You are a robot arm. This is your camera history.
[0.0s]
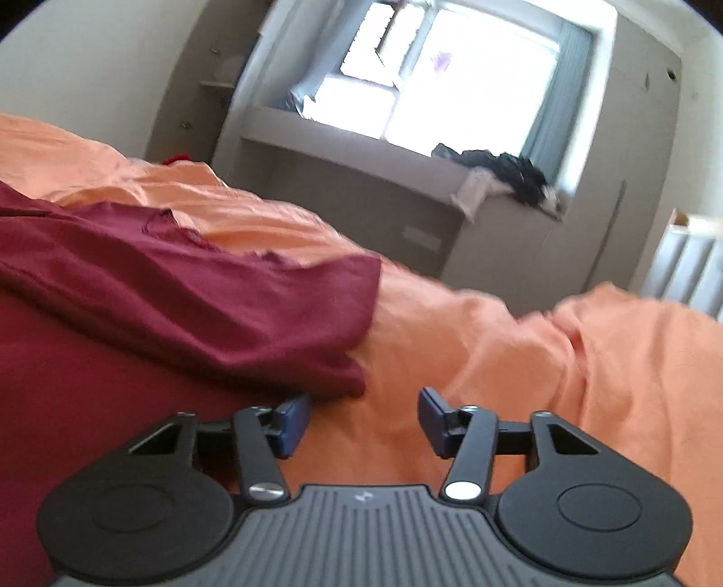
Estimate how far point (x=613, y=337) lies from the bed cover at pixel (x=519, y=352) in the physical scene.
25.8 cm

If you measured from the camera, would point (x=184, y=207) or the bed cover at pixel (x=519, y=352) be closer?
the bed cover at pixel (x=519, y=352)

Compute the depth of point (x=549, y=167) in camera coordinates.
172.8 cm

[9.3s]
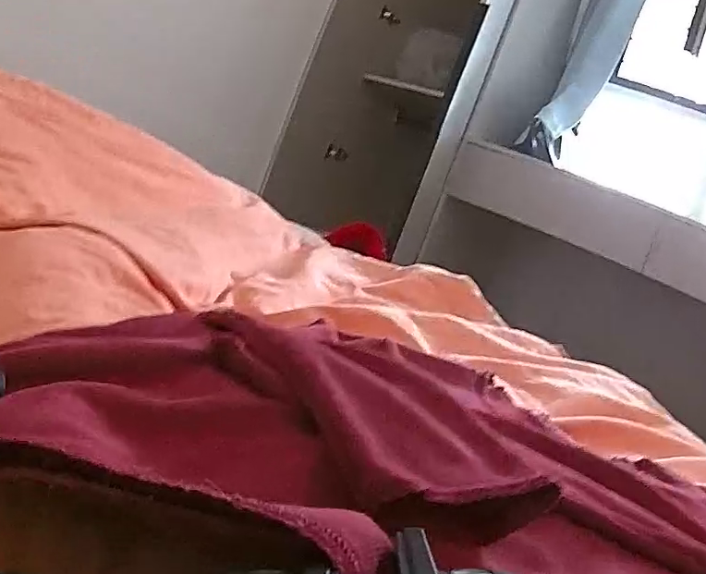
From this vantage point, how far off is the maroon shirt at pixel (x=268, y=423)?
29.9 cm

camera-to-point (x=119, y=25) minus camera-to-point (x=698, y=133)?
-61.2 cm

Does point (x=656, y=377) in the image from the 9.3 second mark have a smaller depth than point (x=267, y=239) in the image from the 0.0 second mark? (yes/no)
no

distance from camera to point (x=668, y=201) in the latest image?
243.0 cm

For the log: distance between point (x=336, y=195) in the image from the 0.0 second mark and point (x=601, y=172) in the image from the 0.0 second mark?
163.6 cm

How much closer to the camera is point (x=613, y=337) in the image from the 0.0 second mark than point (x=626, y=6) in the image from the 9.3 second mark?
194.8 cm

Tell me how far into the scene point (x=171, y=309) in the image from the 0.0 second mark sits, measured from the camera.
14.6 cm

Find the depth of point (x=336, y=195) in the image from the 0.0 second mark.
212.9 cm

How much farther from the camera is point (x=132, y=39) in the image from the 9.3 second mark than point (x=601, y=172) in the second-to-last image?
51.0 cm

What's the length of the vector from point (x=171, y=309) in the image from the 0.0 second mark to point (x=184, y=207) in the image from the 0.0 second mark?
37.4 cm

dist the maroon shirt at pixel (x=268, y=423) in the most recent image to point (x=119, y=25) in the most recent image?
178.5 cm

